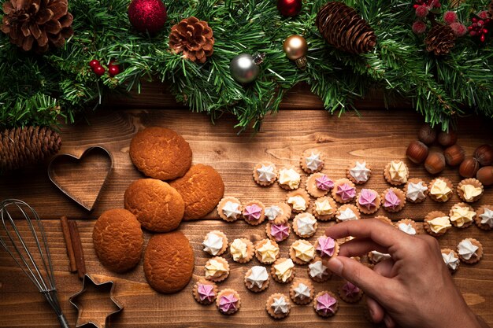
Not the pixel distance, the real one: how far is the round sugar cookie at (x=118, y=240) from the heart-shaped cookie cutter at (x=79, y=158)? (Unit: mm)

101 mm

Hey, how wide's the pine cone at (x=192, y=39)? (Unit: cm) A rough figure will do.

5 cm

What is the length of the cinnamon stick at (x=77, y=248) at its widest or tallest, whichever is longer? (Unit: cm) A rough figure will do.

6 cm

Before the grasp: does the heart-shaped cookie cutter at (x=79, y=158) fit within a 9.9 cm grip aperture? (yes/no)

Yes

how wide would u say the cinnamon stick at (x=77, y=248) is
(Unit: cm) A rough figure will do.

1 cm

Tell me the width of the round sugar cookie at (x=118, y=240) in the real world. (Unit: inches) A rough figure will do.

2 in

